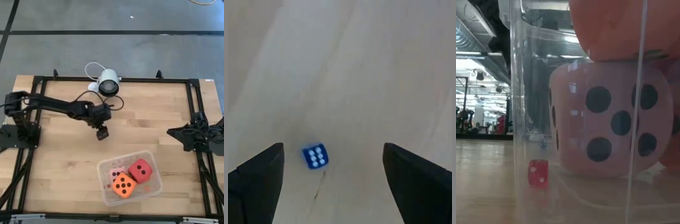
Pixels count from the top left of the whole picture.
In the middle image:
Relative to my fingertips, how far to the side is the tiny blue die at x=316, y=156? Left 0.007 metres.
